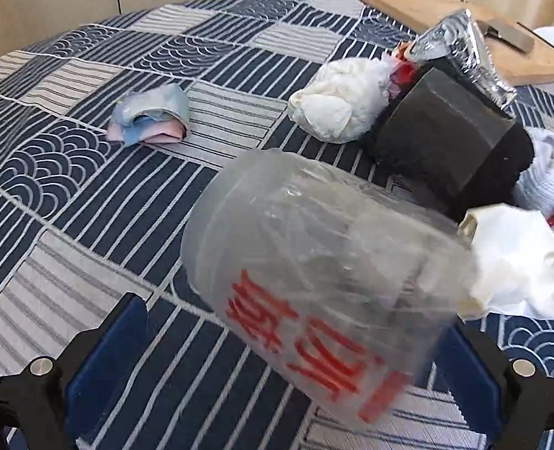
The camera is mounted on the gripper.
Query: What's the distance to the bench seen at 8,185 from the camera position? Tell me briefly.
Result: Estimated at 0.160 m.
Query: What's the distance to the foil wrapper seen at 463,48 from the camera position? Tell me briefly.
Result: Around 0.144 m.
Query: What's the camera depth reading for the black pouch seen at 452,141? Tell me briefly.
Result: It's roughly 0.130 m from the lens.
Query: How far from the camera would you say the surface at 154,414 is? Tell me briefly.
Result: It's 0.104 m away.
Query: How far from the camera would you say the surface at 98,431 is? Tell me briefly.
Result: Around 0.097 m.
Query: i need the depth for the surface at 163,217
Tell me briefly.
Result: I'd say 0.156 m.
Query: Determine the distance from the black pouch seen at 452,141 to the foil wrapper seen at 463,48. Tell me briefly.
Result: About 0.065 m apart.
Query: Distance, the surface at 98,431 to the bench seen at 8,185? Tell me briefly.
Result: Somewhere around 0.156 m.
